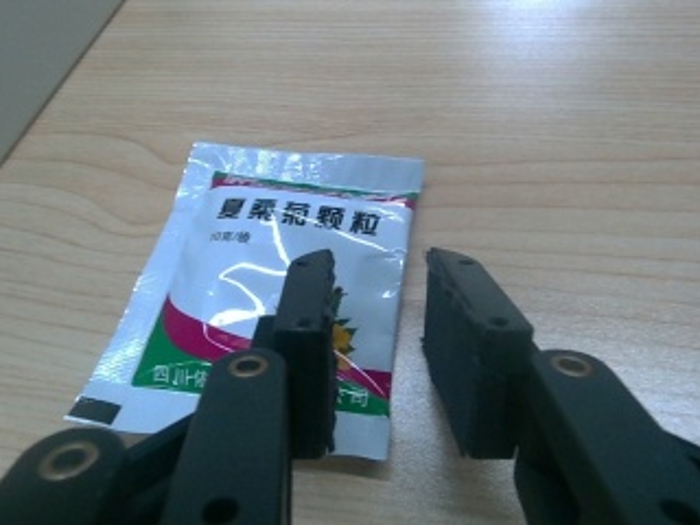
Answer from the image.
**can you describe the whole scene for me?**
a shiny silver-white packet with chinese writing and green and magenta bands lies on a light wood-grain surface. two black gripper jaws reach in from the bottom of the view, with the left one partly covering the packet. there's a grey area in the top left corner.

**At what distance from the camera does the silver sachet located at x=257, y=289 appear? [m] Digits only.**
0.110

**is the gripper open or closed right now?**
the gripper is open, with a gap between its jaws.

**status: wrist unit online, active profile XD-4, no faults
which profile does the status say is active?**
profile XD-4

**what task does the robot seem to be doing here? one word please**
grasping

